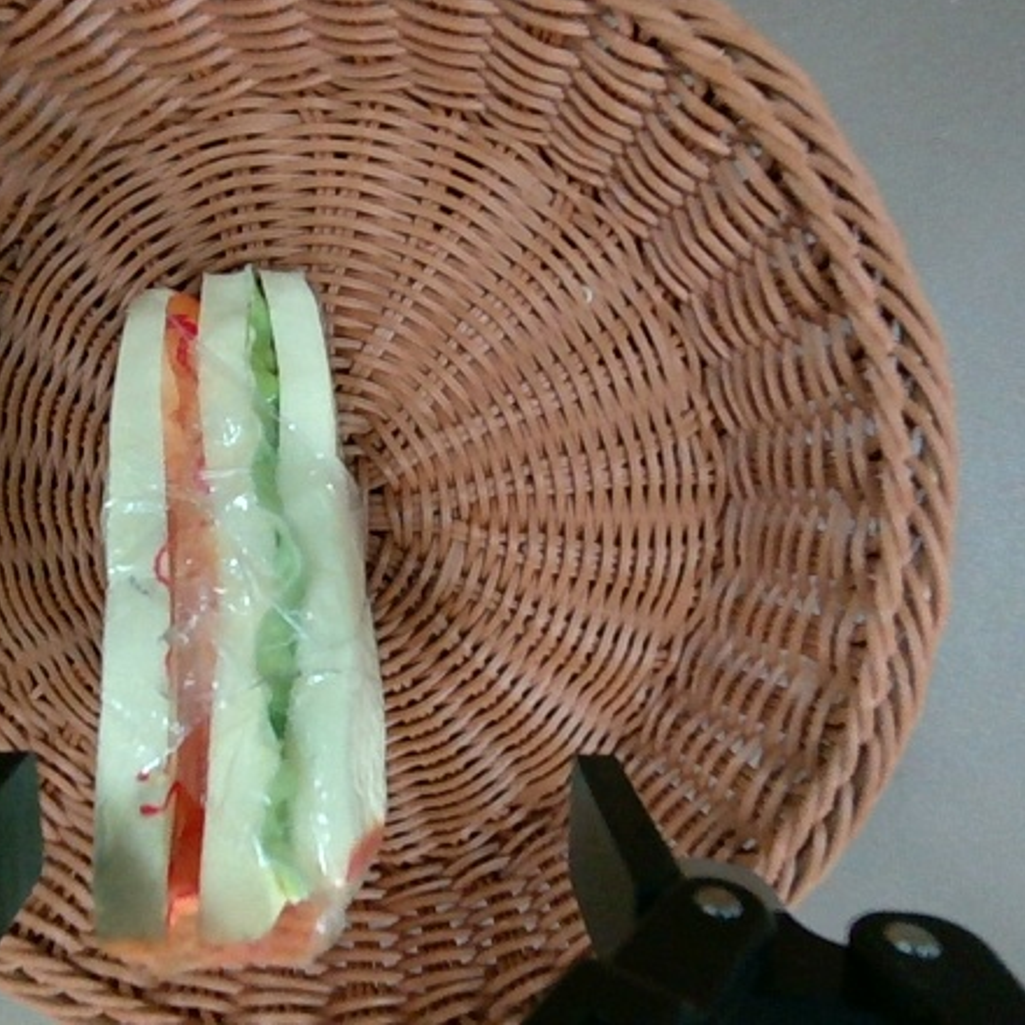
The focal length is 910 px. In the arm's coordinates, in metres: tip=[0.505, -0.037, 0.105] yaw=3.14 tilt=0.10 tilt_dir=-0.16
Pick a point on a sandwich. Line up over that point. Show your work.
Sandwich: at (238, 630)
Where the gripper would land: (312, 767)
Offset right in the picture ≈ -0.013 m
Offset up in the picture ≈ 0.025 m
Picture right, in the arm's axes = (cos(yaw), sin(yaw)) = (cos(3.14), sin(3.14)) = (-1.000, 0.002)
Picture up, in the arm's axes = (-sin(yaw), cos(yaw)) = (-0.002, -1.000)
Move = offset right × picture right + offset up × picture up = -0.013 × (-1.000, 0.002) + 0.025 × (-0.002, -1.000) = (0.013, -0.025) m
New position = tip + move = (0.505, -0.037) + (0.013, -0.025) = (0.518, -0.062) m
Length of the move = √(0.013² + (-0.025)²) = 0.028 m
Lined up already (within 0.02 m)? 0.028 ≥ 0.02, so no
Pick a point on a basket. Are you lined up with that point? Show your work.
Basket: at (630, 376)
Where the gripper would land: (312, 767)
Offset right in the picture ≈ 0.071 m
Offset up in the picture ≈ 0.067 m
Picture right, in the arm's axes = (cos(yaw), sin(yaw)) = (cos(3.14), sin(3.14)) = (-1.000, 0.002)
Picture up, in the arm's axes = (-sin(yaw), cos(yaw)) = (-0.002, -1.000)
Move = offset right × picture right + offset up × picture up = 0.071 × (-1.000, 0.002) + 0.067 × (-0.002, -1.000) = (-0.071, -0.067) m
New position = tip + move = (0.505, -0.037) + (-0.071, -0.067) = (0.434, -0.104) m
Length of the move = √((-0.071)² + (-0.067)²) = 0.098 m
Lined up (within 0.02 m)? 0.098 ≥ 0.02, so no
